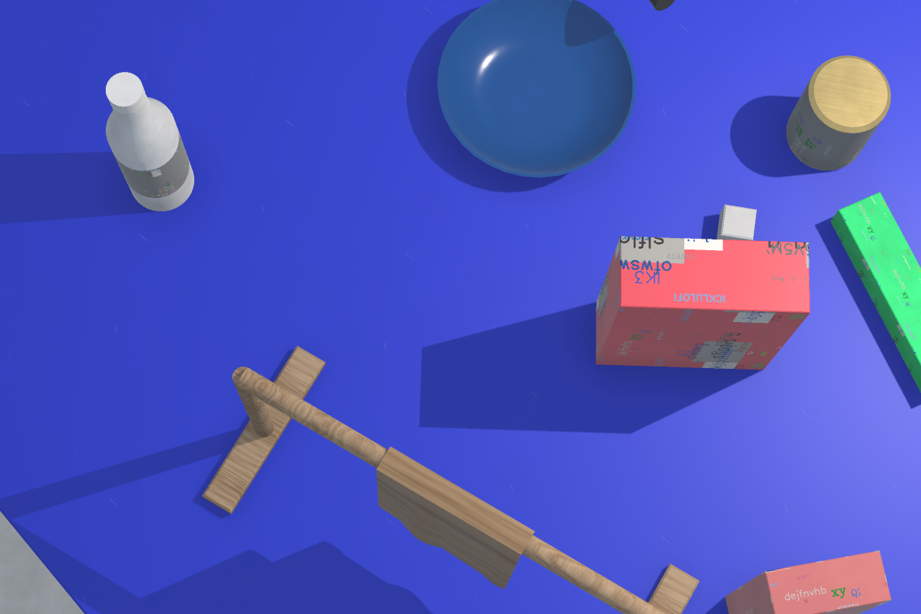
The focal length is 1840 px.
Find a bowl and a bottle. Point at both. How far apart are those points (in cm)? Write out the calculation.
Bowl: pixel (536, 85), depth ≈ 174.8 cm
Bottle: pixel (147, 145), depth ≈ 156.3 cm
Gap in the image plane ≈ 34.6 cm
Depth gap = 174.8 - 156.3 = 18.5 cm
Total distance = √(gap in the image plane² + depth gap²) = √(34.6² + 18.5²) = 39.2 cm
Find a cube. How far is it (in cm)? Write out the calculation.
Pixel: (736, 223)
Opposite edges: (718, 221), (754, 226)
Apparent size = √((754 - 718)² + (226 - 221)²) = 36 px
Real size ≈ 3.3 cm
Distance = focal length · real size / apparent size = 1840 · 3.3 / 36 = 168.7 cm
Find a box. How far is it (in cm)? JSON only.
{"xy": [701, 302], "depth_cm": 148.5}
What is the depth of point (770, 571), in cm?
144.6
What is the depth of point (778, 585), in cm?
144.3
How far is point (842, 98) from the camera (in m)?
1.64
